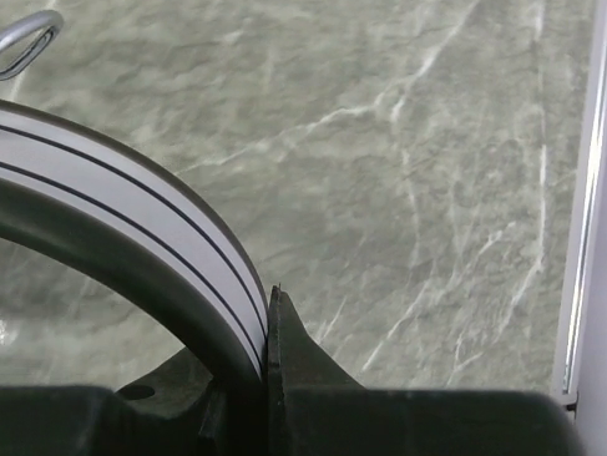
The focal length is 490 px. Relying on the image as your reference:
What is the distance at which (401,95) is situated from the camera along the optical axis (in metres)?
0.344

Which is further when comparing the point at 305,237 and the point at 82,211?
the point at 305,237

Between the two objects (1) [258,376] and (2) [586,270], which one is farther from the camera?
(2) [586,270]

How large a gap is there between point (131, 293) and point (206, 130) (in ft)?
0.759

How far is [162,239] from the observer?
0.083 meters

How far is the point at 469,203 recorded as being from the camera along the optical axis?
37.7cm

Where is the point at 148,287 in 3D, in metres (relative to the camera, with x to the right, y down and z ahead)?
(-0.024, 0.009, 0.076)

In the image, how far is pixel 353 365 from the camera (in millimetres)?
352

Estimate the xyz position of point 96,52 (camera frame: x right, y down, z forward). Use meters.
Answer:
(-0.114, -0.096, 0.266)

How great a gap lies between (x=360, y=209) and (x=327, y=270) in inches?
1.89

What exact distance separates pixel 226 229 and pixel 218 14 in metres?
0.226

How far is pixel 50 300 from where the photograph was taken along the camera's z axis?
268 millimetres

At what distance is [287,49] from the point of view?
30.9cm

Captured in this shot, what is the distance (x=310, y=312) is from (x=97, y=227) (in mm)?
269

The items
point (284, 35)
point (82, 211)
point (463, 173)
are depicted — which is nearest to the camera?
point (82, 211)

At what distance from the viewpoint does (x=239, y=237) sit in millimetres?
309

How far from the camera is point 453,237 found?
0.375 m

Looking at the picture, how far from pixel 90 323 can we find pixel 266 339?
0.212 metres

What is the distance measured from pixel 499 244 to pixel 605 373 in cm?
19.3

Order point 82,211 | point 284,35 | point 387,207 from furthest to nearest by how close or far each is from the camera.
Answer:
point 387,207 → point 284,35 → point 82,211

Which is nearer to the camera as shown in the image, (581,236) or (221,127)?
(221,127)

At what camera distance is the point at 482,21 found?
0.365 meters

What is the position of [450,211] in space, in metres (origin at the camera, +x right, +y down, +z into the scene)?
(0.109, -0.012, 0.371)
